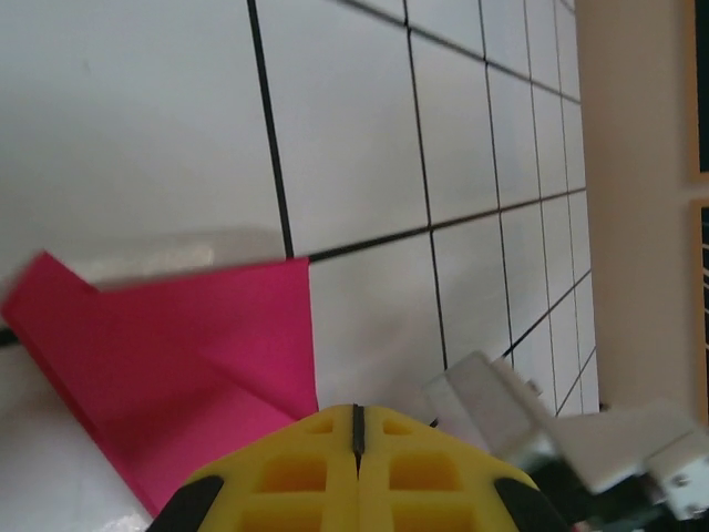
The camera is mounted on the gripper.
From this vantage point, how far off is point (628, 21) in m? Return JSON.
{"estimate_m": 0.522}
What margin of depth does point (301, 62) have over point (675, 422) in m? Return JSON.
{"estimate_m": 0.055}
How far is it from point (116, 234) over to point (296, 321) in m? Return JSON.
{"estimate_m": 0.065}
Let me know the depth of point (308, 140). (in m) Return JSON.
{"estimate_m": 0.160}
